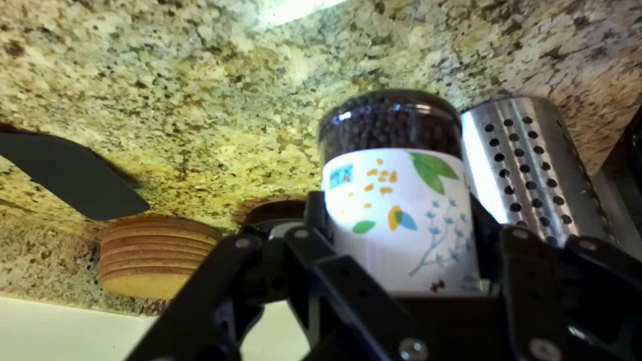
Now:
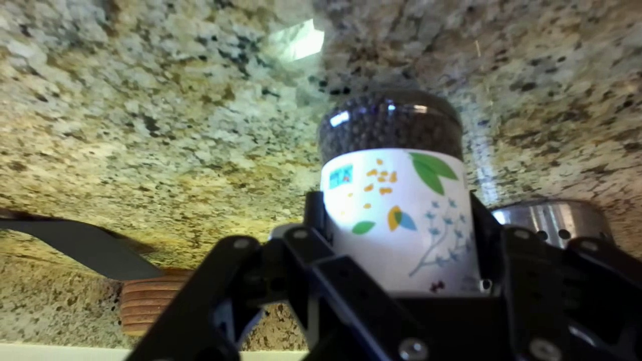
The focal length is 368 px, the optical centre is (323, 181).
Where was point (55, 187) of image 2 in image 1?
[49, 82]
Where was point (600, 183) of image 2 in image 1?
[554, 74]
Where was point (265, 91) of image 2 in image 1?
out of view
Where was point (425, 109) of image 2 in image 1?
moved
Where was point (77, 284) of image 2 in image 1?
[51, 238]
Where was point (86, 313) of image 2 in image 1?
[60, 268]
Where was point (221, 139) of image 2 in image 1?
[225, 9]
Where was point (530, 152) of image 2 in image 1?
[498, 31]
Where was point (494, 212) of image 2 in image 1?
[466, 112]
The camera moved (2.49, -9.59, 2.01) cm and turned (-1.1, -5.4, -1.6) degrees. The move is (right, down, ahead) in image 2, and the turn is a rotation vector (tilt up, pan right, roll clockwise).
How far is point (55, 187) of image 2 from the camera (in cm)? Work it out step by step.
In image 1: (49, 82)
Lens distortion: small
Corrected for the turn = (49, 82) rotated by (1.1, 5.4, 1.6) degrees = (101, 74)
Disparity in y = 74 - 187 = -113 px
Pixels from centre = 74 - 181 = -107 px
Depth = (focal length * move down - pixels from centre * move ahead) / disparity = (368 * (-9.59) - (-107) * 2.01) / (-113) = (-3529.12 - (-215.07)) / (-113) = -3314.05 / (-113) = 29.3 cm
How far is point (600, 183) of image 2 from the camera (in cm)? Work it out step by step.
In image 1: (554, 74)
Lens distortion: small
Corrected for the turn = (554, 74) rotated by (1.1, 5.4, 1.6) degrees = (610, 66)
Disparity in y = 66 - 183 = -117 px
Pixels from centre = 66 - 181 = -115 px
Depth = (focal length * move down - pixels from centre * move ahead) / disparity = (368 * (-9.59) - (-115) * 2.01) / (-117) = (-3529.12 - (-231.15)) / (-117) = -3297.97 / (-117) = 28.2 cm
